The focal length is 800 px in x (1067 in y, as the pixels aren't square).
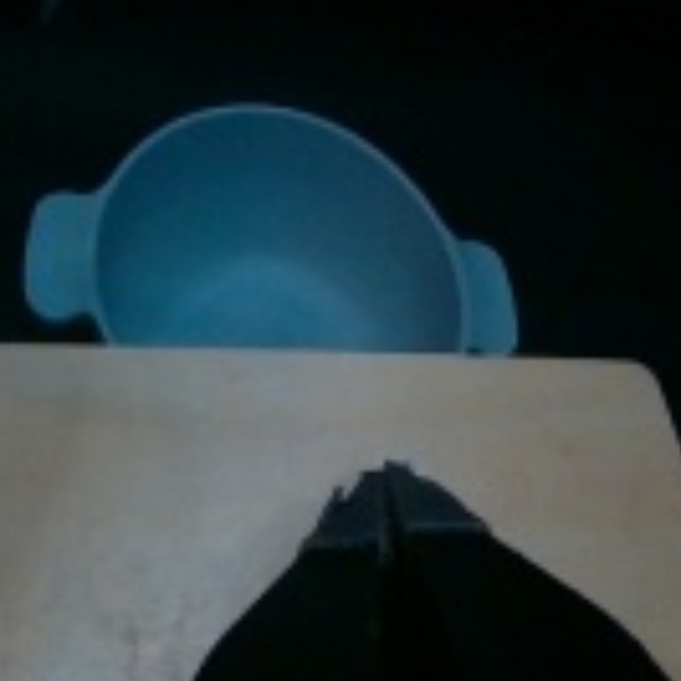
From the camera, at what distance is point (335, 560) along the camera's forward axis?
0.351ft

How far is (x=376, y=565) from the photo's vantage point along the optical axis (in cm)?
10.7

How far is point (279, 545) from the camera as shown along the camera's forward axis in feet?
0.503

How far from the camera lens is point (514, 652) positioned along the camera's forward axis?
0.278 ft

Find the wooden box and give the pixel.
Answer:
[151, 555]

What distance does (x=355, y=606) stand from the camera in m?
0.096

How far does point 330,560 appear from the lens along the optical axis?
107mm
